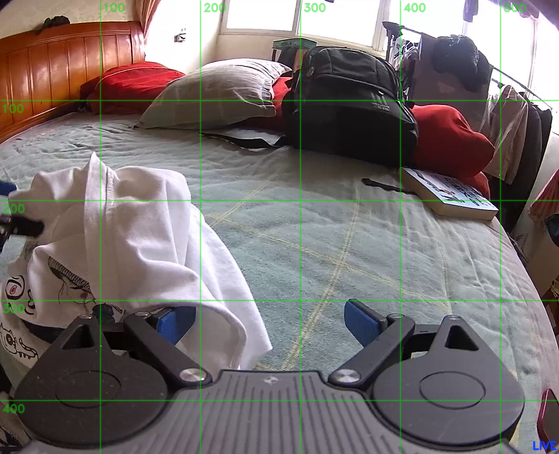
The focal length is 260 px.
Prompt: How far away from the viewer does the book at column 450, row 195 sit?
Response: Approx. 495 mm.

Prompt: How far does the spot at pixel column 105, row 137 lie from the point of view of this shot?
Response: Approx. 602 mm.

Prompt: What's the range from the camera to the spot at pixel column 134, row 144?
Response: Approx. 559 mm.

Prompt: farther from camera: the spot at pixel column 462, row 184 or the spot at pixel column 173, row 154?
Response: The spot at pixel column 462, row 184.

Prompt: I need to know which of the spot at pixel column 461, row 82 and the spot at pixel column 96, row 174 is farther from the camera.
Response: The spot at pixel column 461, row 82.

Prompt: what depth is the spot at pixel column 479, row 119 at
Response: Approx. 1183 mm.

